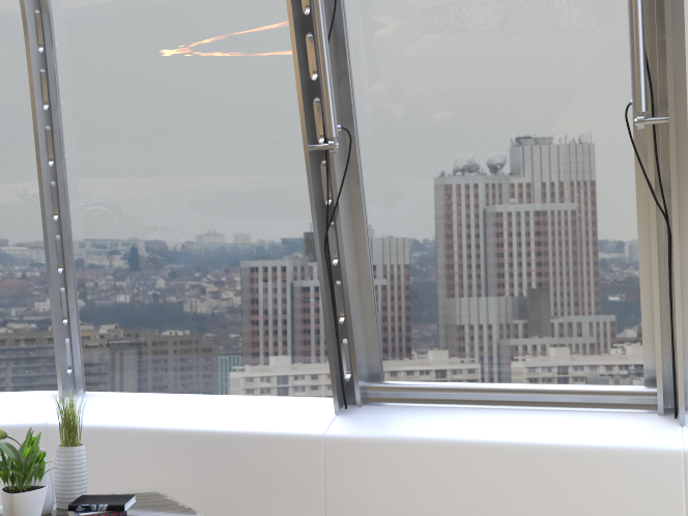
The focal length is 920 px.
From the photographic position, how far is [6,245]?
5.01 m

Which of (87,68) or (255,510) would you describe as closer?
(255,510)

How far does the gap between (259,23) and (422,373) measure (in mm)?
1895

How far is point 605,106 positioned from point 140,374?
2.86 m

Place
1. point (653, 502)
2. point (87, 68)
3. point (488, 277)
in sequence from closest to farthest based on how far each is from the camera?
point (653, 502)
point (488, 277)
point (87, 68)

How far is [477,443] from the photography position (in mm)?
4028

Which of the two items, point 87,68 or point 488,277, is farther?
point 87,68

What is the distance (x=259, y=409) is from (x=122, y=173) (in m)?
1.45

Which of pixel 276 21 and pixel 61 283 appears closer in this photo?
pixel 276 21

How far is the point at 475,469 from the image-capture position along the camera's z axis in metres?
4.02

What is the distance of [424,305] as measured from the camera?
4.51 m

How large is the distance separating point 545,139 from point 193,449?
222cm

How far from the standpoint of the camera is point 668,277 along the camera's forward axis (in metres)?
3.88

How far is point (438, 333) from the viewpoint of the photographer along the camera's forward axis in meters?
4.52

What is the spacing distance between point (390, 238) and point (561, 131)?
3.12 feet

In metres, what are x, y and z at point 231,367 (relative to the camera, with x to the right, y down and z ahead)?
(-0.61, 0.59, 4.94)

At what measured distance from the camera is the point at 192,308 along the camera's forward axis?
4925mm

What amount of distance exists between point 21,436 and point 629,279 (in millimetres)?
3115

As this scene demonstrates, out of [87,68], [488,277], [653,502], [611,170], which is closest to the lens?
[653,502]

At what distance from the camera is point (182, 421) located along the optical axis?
4574mm

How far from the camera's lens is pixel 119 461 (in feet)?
15.1

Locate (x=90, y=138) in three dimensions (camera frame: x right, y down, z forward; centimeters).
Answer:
(-136, -64, 486)

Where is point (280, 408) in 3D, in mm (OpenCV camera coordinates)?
(-319, 752, 4588)
